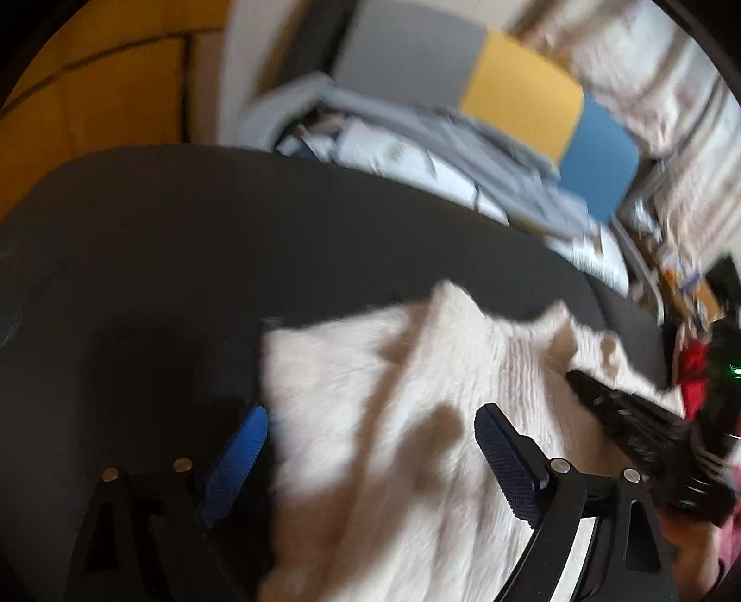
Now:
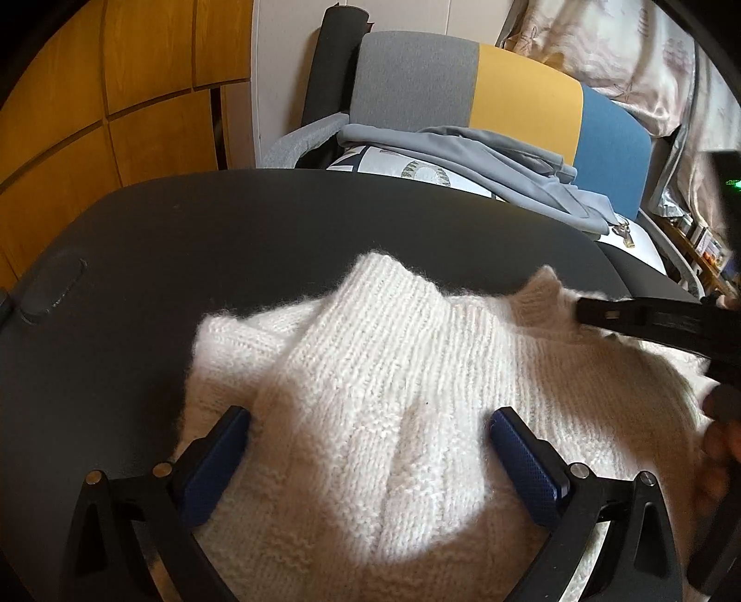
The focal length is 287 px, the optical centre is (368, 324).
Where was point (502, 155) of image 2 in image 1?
[490, 150]
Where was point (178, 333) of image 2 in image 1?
[177, 417]
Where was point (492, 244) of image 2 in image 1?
[502, 284]
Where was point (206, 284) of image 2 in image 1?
[194, 339]
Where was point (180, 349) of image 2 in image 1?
[186, 443]
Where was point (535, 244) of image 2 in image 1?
[537, 280]
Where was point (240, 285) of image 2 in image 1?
[241, 346]
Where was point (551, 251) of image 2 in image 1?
[550, 289]
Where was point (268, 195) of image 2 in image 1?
[254, 191]
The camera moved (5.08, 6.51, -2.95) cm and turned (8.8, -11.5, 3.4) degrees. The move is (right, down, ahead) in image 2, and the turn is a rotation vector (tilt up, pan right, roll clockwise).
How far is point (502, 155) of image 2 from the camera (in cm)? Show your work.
Match in image 1: (490, 150)
Lens distortion: too large to triangulate
Depth by eye ≈ 60.9 cm
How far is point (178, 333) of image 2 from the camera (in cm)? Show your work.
Match in image 1: (177, 417)
Lens distortion: too large to triangulate
Depth by eye ≈ 15.3 cm
